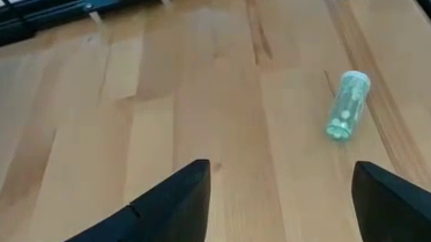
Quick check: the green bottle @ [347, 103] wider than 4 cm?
no
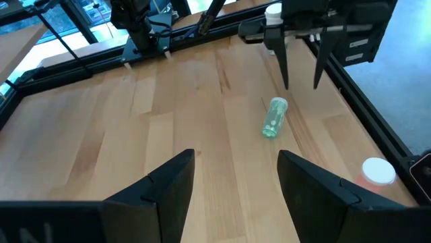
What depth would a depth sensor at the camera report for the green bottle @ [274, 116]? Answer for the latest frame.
32.7 cm, roughly.
